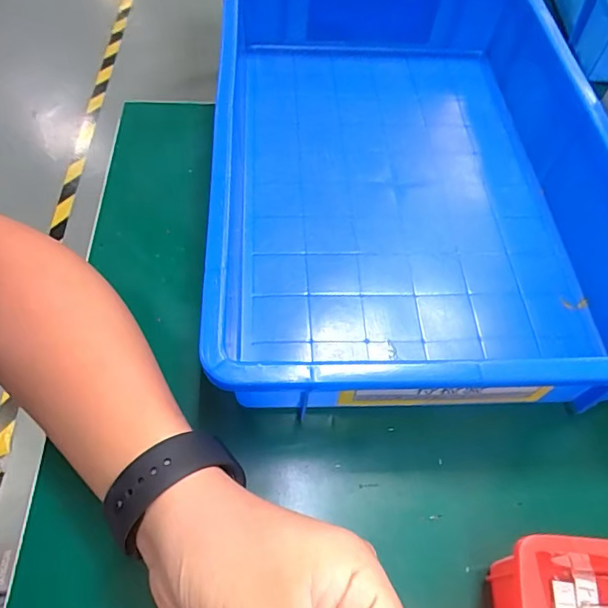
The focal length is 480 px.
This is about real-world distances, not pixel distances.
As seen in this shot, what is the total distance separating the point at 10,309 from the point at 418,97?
0.408m

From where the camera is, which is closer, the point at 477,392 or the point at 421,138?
the point at 477,392

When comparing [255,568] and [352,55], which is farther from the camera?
[352,55]

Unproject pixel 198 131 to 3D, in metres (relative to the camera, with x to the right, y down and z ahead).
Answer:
(-0.094, -0.151, 0.435)

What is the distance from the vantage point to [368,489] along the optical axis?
0.961ft

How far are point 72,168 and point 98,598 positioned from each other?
1.302m

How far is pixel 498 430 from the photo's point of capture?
308mm

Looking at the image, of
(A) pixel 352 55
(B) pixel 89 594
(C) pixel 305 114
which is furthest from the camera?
(A) pixel 352 55

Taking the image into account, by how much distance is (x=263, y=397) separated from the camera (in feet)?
0.982

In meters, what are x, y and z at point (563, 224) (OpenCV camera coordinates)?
(0.207, -0.062, 0.394)

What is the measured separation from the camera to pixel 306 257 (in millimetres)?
370

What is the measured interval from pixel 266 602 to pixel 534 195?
38.3cm

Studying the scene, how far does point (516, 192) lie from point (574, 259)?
0.078 m

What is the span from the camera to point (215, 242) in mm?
282

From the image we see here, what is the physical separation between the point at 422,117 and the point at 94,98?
1173 millimetres

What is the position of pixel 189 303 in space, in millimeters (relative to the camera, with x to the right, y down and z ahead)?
(-82, 0, 347)

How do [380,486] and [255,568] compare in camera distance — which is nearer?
[255,568]

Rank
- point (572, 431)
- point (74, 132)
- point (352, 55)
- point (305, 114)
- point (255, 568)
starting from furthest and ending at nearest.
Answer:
point (74, 132) > point (352, 55) > point (305, 114) > point (572, 431) > point (255, 568)

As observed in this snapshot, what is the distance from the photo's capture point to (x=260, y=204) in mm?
401

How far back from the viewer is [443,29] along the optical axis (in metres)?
0.501

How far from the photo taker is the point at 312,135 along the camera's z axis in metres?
0.434

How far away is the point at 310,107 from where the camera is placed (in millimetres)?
452

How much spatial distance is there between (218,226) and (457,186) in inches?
9.34
